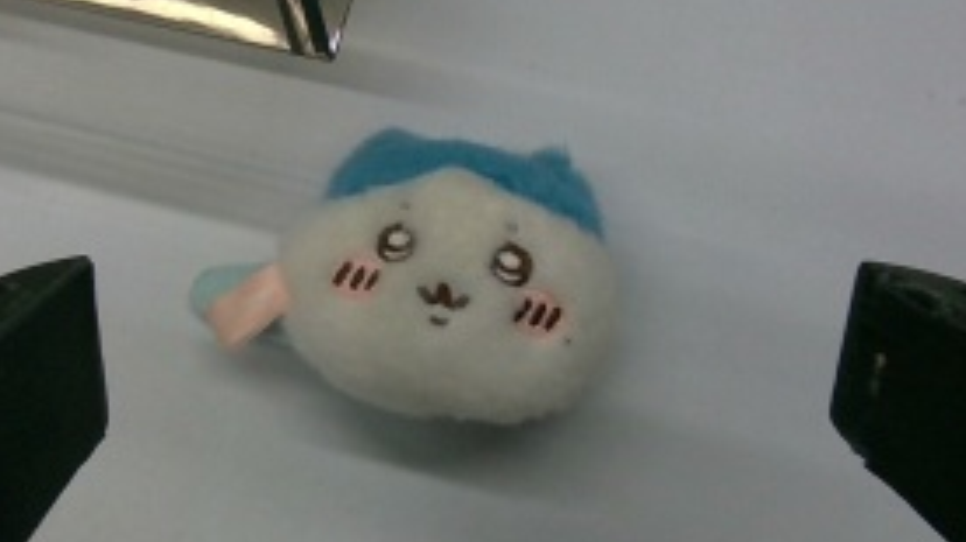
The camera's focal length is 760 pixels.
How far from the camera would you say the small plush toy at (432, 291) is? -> 13.0 centimetres
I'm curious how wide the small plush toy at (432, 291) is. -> 6.1 centimetres
